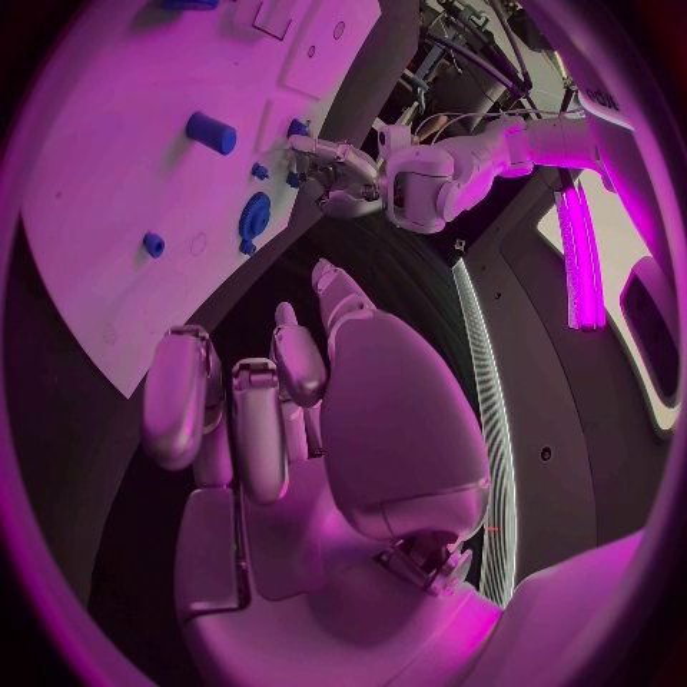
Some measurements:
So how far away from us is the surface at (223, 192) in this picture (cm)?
16.3 cm from the camera.

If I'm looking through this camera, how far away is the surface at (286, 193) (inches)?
Estimated at 12.1 in.

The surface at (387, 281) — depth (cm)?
Close to 125.5 cm.

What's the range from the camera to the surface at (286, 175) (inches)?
About 10.5 in.

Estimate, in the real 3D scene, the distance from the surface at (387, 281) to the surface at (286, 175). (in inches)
I'd say 42.4 in.

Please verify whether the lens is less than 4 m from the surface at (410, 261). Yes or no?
yes

